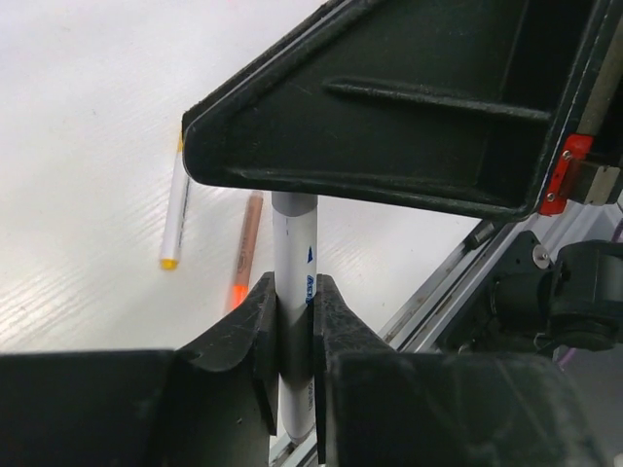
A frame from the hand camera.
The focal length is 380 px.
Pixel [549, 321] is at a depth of 33.2 cm.
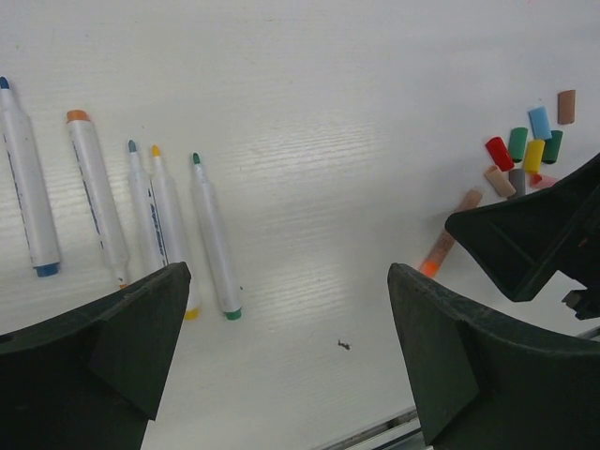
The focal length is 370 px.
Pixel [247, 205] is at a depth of 25.2 cm.
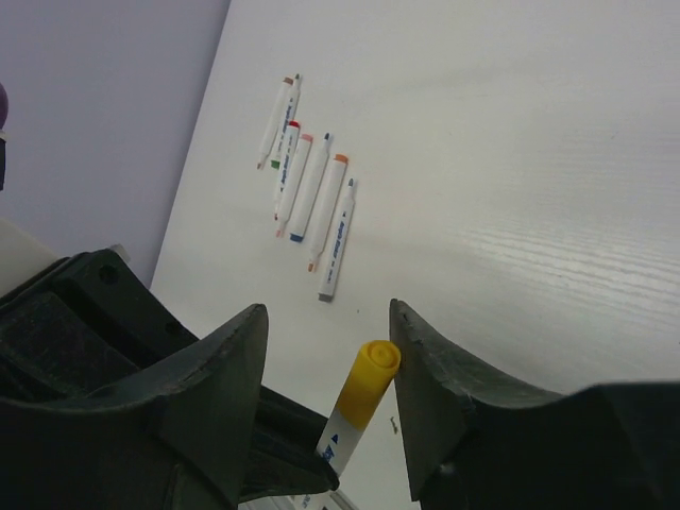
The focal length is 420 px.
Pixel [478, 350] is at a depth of 25.7 cm.
